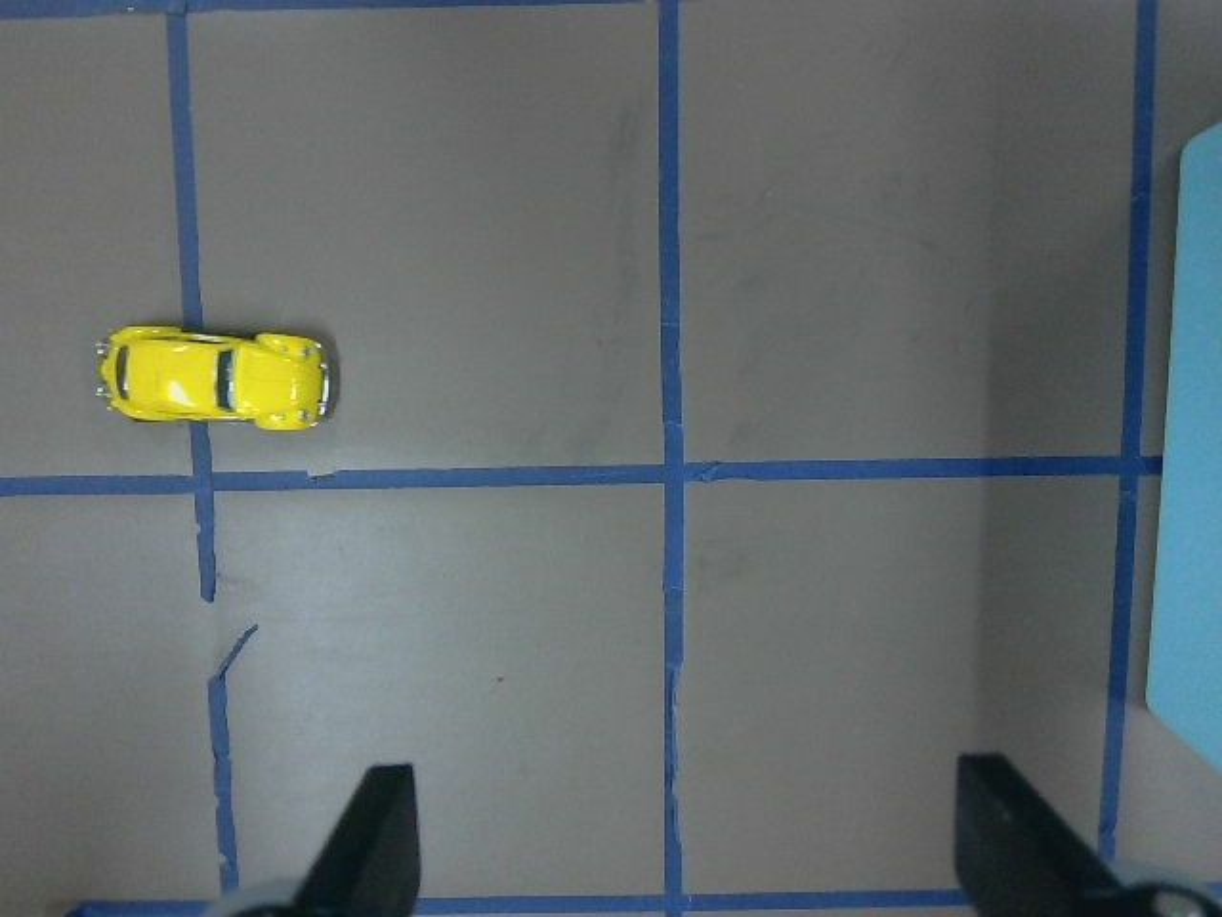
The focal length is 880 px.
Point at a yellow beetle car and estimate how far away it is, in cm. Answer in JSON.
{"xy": [163, 373], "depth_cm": 42.4}
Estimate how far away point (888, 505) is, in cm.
46.2
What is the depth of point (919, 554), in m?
0.465
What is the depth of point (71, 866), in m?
0.488
